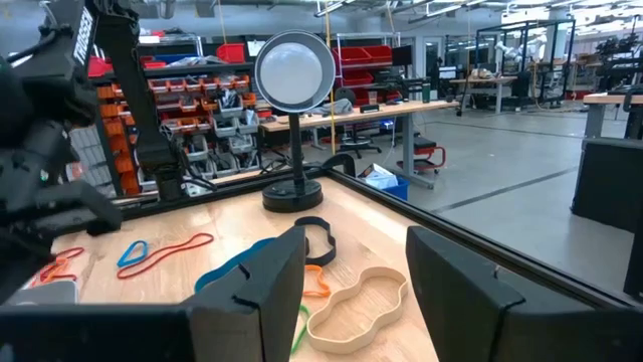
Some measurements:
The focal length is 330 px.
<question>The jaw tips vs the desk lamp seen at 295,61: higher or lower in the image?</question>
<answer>In the image, the jaw tips appear lower than the desk lamp seen at 295,61.</answer>
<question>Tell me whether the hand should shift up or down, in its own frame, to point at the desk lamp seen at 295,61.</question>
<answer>It's up in the gripper's frame.</answer>
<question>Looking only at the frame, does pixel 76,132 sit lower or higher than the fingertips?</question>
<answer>Pixel 76,132 is higher in the frame.</answer>
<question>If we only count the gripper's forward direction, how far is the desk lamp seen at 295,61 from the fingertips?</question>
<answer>That'd be 42.6 centimetres.</answer>
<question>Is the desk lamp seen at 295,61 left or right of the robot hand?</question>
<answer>My answer: left.</answer>
